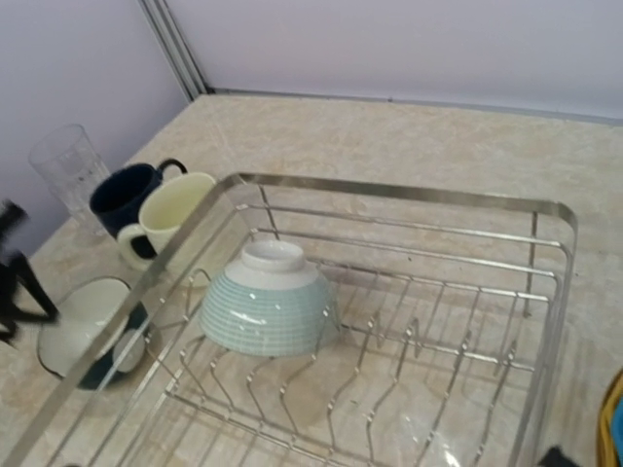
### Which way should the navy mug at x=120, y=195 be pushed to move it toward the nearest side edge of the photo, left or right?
Left

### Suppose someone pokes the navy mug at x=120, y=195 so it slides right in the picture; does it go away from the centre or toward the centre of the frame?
Toward the centre

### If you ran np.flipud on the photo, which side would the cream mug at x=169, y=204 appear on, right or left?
Left

